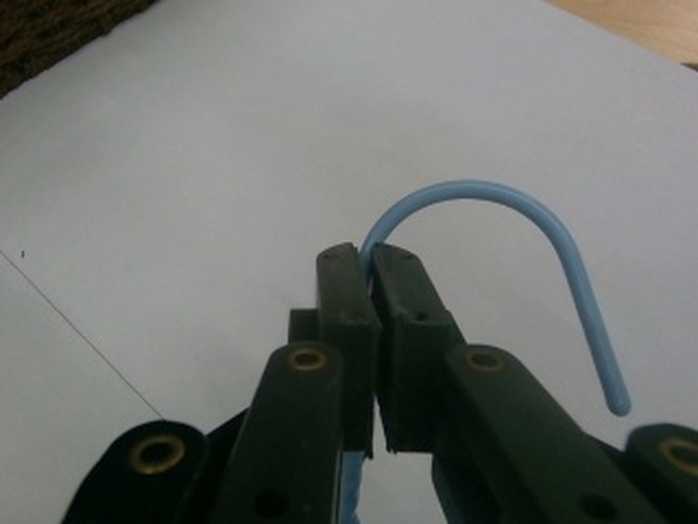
### Where along the depth axis is the surface at (579,160), counting from the camera? (in cm) Tell me briefly.
Close to 23.1 cm.

### Could you check which is nearer to the camera, the surface at (522,92) or the surface at (666,284)? Answer in a sentence.
It's the surface at (666,284).

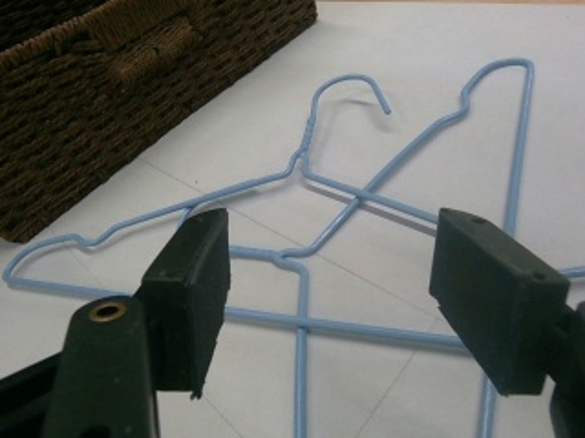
### Where along the depth axis is the basket at pixel (46,110), counting from the camera? (in cm) Tell me briefly.
Close to 29.1 cm.

### Could you check which is nearer to the camera, the surface at (209,84) or the surface at (15,192)? Answer in a sentence.
It's the surface at (15,192).

